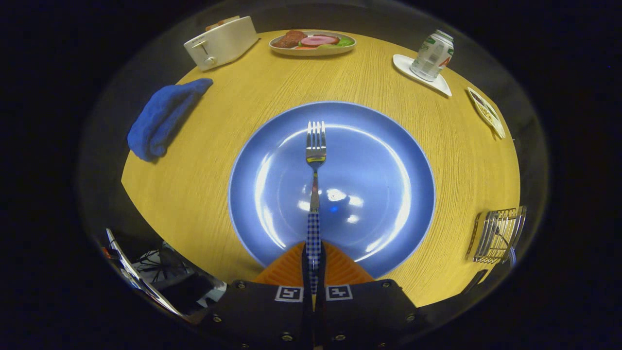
the blue plate at (388, 160) range from camera: 6 inches
the fork at (315, 165) vs point (372, 69) farther: point (372, 69)
the yellow worktop at (204, 184) distance from viewpoint: 6 inches
more distant: point (233, 271) or point (203, 144): point (203, 144)
point (382, 187) distance from viewpoint: 6 inches
distance camera to point (185, 174): 6 inches
distance camera to point (342, 168): 6 inches
estimated depth of point (435, 156): 6 inches
